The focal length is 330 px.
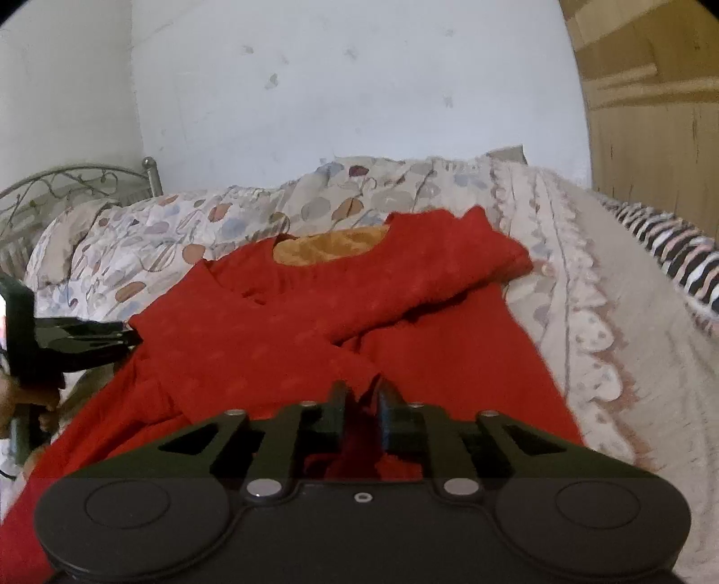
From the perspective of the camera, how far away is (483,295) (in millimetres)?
262

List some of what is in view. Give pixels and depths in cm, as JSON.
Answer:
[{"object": "white wall", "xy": [359, 90], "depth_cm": 126.5}]

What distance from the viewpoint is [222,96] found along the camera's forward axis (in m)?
1.399

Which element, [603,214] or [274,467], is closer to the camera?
[274,467]

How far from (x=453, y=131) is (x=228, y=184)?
3.847ft

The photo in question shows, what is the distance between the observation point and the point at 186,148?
1580 mm

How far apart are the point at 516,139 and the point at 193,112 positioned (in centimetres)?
166.3

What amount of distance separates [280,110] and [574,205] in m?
1.440

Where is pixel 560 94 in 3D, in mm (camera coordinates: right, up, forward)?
(839, 918, 1030)

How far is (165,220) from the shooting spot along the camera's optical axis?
749mm

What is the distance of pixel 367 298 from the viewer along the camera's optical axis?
0.894ft

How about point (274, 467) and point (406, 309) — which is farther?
point (406, 309)

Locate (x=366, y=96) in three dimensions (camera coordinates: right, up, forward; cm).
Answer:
(1.5, 94.0, 127.2)

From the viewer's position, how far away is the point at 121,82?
130.7 cm

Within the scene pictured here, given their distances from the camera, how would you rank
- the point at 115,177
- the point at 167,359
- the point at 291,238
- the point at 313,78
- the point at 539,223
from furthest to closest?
the point at 115,177 → the point at 313,78 → the point at 291,238 → the point at 539,223 → the point at 167,359

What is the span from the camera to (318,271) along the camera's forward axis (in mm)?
378

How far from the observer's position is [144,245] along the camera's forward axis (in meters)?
0.625

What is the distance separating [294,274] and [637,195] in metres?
1.121
